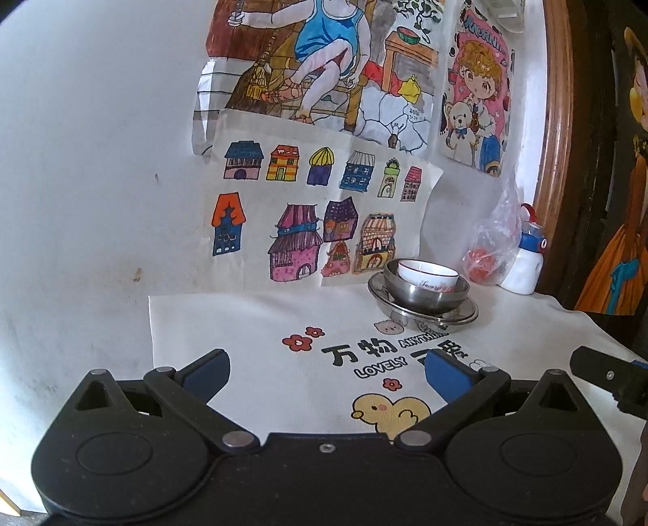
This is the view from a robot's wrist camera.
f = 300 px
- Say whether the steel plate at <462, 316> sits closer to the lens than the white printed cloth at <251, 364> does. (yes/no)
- No
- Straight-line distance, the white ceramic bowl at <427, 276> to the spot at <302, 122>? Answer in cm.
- It comes to 25.8 centimetres.
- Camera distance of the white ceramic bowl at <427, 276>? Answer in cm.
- 37.3 centimetres.
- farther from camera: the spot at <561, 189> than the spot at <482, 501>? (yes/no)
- Yes
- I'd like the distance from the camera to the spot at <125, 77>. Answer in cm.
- Approximately 22.7 centimetres.
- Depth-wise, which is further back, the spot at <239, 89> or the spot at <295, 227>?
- Looks like the spot at <295, 227>.
